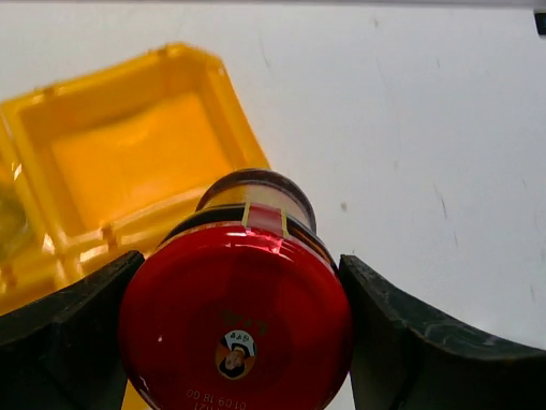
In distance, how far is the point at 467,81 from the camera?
478 millimetres

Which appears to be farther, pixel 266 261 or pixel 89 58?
pixel 89 58

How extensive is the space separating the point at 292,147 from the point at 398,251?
0.15m

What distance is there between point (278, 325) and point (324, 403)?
2.7cm

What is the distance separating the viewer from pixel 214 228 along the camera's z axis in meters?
0.10

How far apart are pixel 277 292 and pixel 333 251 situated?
0.32 meters

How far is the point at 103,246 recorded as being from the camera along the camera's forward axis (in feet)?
0.96

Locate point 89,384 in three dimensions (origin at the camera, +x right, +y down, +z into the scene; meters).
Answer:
(-0.044, 0.044, 0.099)

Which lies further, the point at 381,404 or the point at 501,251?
the point at 501,251

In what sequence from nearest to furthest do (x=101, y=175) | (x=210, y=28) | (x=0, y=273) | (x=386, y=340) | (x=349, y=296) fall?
(x=386, y=340), (x=349, y=296), (x=0, y=273), (x=101, y=175), (x=210, y=28)

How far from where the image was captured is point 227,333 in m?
0.11

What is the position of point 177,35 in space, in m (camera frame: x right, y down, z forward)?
(-0.093, -0.164, 0.409)

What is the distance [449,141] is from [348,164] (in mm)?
123

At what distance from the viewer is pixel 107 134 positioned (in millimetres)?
378

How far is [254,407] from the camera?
111mm

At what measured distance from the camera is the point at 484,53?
1.604 ft

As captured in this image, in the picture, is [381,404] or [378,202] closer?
[381,404]

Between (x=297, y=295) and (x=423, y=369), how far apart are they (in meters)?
0.04

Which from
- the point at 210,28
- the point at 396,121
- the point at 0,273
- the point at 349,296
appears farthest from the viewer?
the point at 396,121

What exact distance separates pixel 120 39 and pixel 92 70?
0.134 feet

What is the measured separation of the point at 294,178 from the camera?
1.365 ft

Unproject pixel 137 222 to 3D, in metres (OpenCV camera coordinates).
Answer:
(-0.097, 0.013, 0.300)

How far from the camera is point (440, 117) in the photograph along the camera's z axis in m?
0.46
